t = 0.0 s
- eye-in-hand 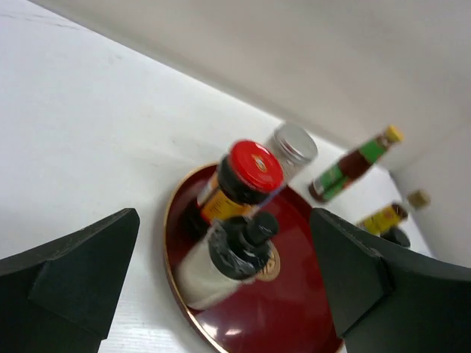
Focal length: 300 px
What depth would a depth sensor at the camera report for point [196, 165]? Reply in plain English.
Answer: It's 46.1 cm away.
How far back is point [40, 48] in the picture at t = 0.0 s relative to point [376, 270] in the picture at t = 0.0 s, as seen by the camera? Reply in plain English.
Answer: By about 35.4 cm.
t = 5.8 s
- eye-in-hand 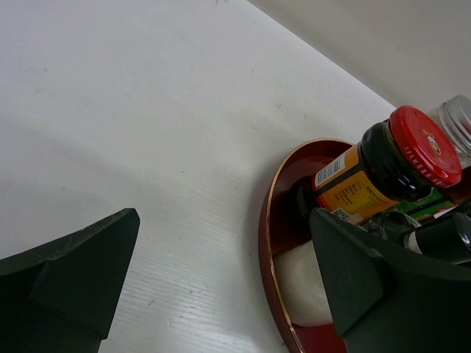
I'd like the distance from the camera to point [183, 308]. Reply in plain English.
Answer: 20.4 cm, roughly.
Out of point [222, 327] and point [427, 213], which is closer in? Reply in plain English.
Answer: Point [222, 327] is nearer.
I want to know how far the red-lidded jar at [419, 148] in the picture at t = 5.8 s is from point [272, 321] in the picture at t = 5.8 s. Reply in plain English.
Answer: I get 16.7 cm.
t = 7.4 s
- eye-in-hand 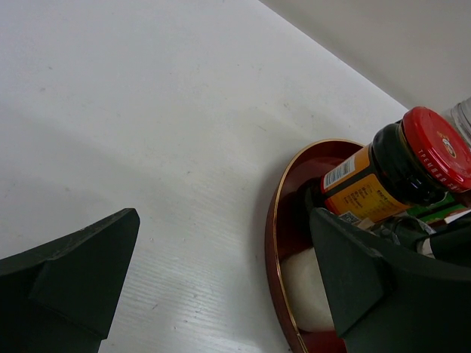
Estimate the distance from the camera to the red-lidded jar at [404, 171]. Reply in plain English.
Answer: Close to 19.6 cm.
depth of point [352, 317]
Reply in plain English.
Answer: Roughly 9.6 cm from the viewpoint.
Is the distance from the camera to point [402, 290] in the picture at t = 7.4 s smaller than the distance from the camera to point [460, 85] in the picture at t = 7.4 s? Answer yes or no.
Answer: yes
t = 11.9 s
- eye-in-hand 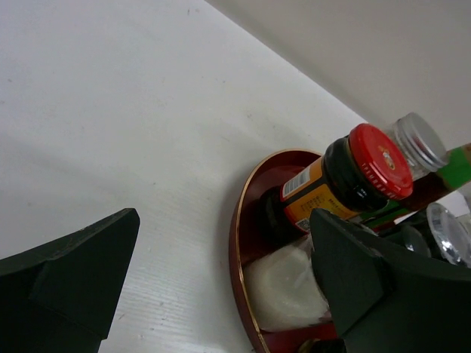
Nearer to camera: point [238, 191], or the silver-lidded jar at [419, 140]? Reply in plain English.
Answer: The silver-lidded jar at [419, 140], it seems.
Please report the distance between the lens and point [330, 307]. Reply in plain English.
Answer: I'd say 11.9 cm.
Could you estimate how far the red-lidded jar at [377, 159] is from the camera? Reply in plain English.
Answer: 21.4 cm from the camera.
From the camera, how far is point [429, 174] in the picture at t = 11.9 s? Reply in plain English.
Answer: The camera is 30.3 cm from point [429, 174] in the picture at t = 11.9 s.
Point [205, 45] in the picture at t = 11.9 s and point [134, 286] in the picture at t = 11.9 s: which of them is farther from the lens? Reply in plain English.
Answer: I think point [205, 45] in the picture at t = 11.9 s.
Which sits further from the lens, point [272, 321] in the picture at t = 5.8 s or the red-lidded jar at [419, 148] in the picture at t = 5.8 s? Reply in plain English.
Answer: Point [272, 321] in the picture at t = 5.8 s is further.
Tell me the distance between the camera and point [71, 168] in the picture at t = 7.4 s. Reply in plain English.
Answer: About 20.7 cm from the camera.
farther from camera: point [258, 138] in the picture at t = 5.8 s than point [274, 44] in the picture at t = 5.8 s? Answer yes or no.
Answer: no
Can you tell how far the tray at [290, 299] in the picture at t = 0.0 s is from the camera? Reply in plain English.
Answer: Roughly 39.4 cm from the viewpoint.
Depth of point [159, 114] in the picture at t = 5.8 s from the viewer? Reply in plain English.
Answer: Around 27.8 cm.
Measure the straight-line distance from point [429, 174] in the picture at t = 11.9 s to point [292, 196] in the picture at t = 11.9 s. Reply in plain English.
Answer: About 15.6 cm.
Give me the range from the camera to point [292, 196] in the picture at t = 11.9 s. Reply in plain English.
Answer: The depth is 26.3 cm.
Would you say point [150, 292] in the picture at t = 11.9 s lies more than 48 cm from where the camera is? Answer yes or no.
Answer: no
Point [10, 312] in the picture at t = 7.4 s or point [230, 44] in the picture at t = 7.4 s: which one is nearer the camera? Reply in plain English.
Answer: That would be point [10, 312] in the picture at t = 7.4 s.
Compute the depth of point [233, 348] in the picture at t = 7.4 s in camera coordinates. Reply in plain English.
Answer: About 20.3 cm.
